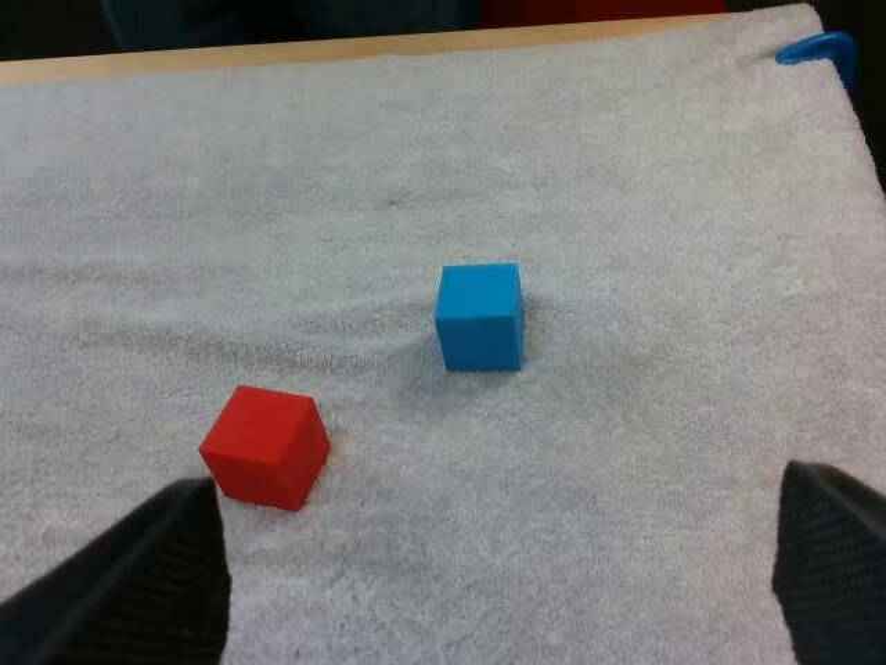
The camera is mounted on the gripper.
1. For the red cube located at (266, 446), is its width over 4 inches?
No
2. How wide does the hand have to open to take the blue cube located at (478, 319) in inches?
1.7
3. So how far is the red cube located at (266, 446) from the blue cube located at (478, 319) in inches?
4.6
